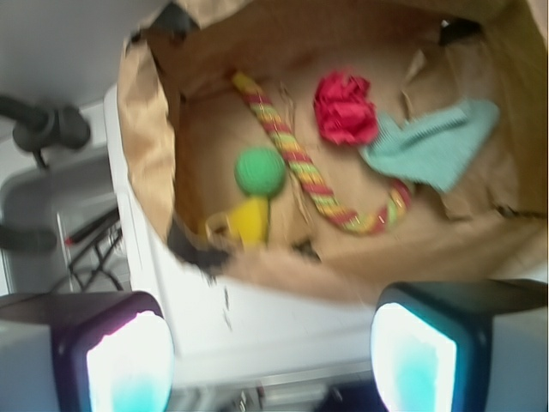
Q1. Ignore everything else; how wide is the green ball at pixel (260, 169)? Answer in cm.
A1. roughly 4.5 centimetres

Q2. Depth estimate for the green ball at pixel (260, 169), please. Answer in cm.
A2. roughly 23.8 centimetres

